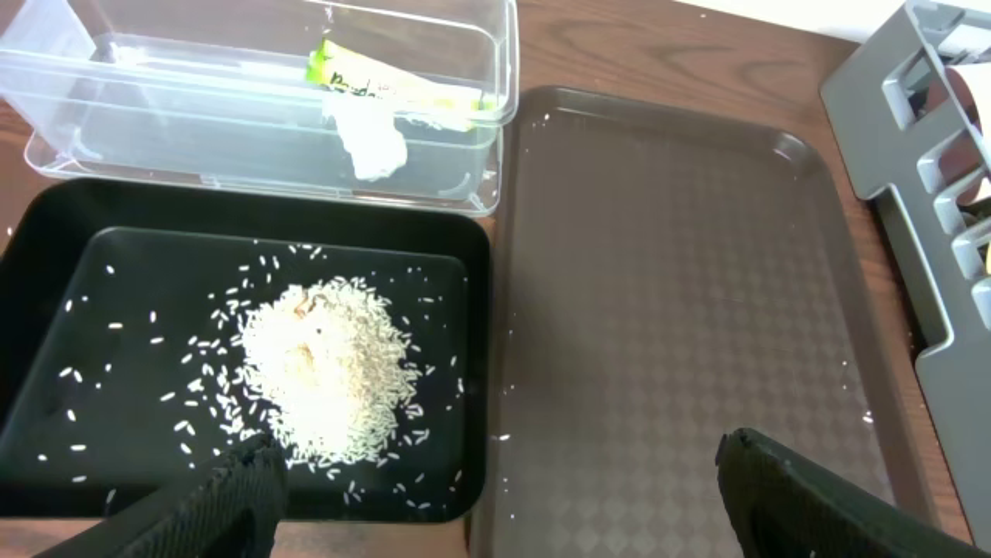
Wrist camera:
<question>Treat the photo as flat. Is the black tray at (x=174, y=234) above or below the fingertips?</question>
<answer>Above</answer>
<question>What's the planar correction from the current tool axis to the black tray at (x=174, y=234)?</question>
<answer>Left: 21.9 centimetres and down: 4.8 centimetres</answer>
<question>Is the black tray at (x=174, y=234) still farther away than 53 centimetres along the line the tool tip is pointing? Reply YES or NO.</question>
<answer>NO</answer>
